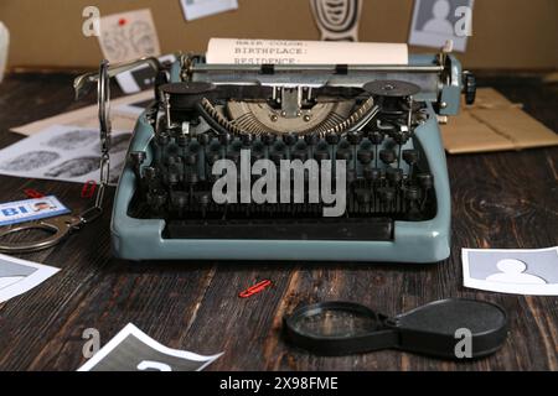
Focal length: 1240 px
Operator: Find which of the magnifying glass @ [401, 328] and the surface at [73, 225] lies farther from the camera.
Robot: surface at [73, 225]
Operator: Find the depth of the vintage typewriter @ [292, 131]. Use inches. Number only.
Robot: 46.7
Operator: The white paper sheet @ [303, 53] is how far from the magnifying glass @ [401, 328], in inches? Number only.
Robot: 15.9
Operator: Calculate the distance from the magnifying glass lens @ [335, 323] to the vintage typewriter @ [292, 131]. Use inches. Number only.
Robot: 10.5
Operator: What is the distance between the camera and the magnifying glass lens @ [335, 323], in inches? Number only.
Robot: 38.5
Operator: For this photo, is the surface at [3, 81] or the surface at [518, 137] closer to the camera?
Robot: surface at [518, 137]
